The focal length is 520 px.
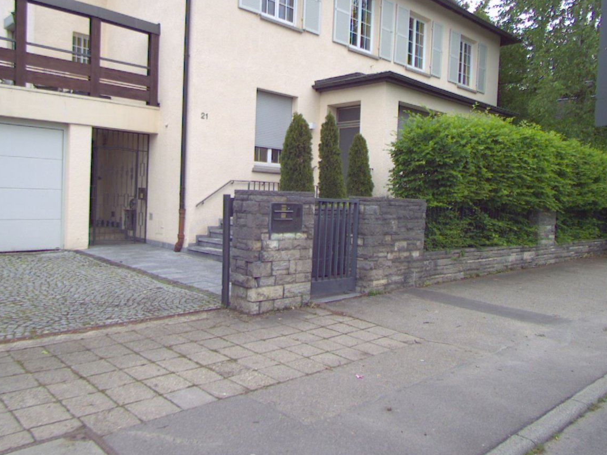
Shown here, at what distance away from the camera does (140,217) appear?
12.4 m

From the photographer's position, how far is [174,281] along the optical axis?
792cm

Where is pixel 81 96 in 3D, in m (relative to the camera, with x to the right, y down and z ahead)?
(-4.58, -2.59, 10.33)

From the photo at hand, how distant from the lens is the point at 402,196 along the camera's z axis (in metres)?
8.44

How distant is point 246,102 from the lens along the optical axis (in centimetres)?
1176

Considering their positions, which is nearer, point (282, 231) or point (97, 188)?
point (282, 231)

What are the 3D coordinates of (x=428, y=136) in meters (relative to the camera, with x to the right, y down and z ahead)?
(2.08, -1.48, 9.04)

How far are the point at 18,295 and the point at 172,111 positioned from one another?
597 centimetres

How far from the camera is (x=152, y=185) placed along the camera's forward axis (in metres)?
12.0

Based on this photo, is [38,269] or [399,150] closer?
[38,269]

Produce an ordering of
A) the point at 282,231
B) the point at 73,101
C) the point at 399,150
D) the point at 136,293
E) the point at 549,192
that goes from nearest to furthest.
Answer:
1. the point at 282,231
2. the point at 136,293
3. the point at 399,150
4. the point at 73,101
5. the point at 549,192

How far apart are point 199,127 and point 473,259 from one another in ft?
19.7

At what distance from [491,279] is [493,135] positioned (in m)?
2.48

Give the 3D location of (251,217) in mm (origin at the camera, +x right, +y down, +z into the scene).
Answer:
(-614, -111, 6171)

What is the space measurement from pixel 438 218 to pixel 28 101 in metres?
7.97

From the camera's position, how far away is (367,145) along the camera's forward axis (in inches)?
501

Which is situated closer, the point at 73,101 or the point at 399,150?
the point at 399,150

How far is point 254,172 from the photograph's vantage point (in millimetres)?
12146

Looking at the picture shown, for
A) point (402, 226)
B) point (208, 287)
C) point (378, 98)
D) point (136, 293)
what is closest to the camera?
point (136, 293)

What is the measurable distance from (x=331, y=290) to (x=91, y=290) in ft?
10.8

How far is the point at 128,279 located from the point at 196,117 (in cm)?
431

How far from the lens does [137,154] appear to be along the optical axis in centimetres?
1242

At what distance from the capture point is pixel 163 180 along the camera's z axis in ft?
38.1
